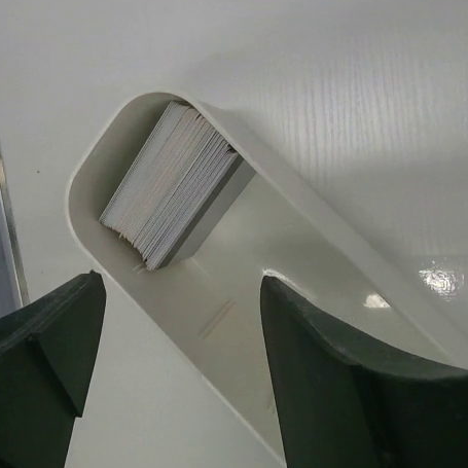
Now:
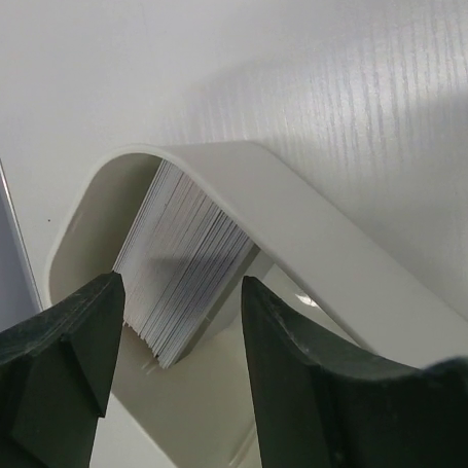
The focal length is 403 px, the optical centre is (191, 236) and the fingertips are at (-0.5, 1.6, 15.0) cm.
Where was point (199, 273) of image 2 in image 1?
[187, 190]
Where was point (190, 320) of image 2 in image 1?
[175, 230]
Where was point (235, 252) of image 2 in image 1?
[217, 170]
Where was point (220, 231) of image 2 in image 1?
[209, 154]
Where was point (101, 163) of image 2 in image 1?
[127, 100]
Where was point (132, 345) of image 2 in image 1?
[127, 251]
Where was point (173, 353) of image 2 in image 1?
[159, 257]
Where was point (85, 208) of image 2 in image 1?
[104, 141]
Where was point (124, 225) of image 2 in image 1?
[128, 159]
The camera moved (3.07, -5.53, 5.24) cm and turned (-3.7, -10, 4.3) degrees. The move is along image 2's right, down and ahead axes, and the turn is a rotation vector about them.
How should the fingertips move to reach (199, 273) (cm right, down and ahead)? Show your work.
Match in image 1: (187, 190)
Lens distortion: small
With the camera's turn undone = (187, 190) rotated by (3.7, 10, -4.3) degrees = (254, 160)
Disparity in y = 160 - 273 = -113 px
Pixels from centre = 160 - 236 = -76 px
Depth = (focal length · move down - pixels from centre · move ahead) / disparity = (403 · (-5.53) - (-76) · 5.24) / (-113) = (-2228.59 - (-398.24)) / (-113) = -1830.35 / (-113) = 16.2 cm
Right of the camera = (x - centre x) · depth / focal length = (199 - 191) · 16.2 / 403 = 0.3 cm
Down from the camera = (y - centre y) · depth / focal length = (273 - 236) · 16.2 / 403 = 1.5 cm
Offset = (right, down, depth) - fingertips = (0.3, 1.5, 16.2) - (-0.5, 1.6, 15.0) = (0.8, -0.1, 1.2) cm
Between the fingers? maybe
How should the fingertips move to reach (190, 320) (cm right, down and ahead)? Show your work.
Match in image 1: (175, 230)
Lens distortion: small
With the camera's turn undone = (175, 230) rotated by (3.7, 10, -4.3) degrees = (244, 202)
Disparity in y = 202 - 320 = -118 px
Pixels from centre = 202 - 236 = -34 px
Depth = (focal length · move down - pixels from centre · move ahead) / disparity = (403 · (-5.53) - (-34) · 5.24) / (-118) = (-2228.59 - (-178.16)) / (-118) = -2050.43 / (-118) = 17.4 cm
Right of the camera = (x - centre x) · depth / focal length = (190 - 191) · 17.4 / 403 = 0.0 cm
Down from the camera = (y - centre y) · depth / focal length = (320 - 236) · 17.4 / 403 = 3.6 cm
Offset = (right, down, depth) - fingertips = (0.0, 3.6, 17.4) - (-0.5, 1.6, 15.0) = (0.5, 2.0, 2.4) cm
Between the fingers? no
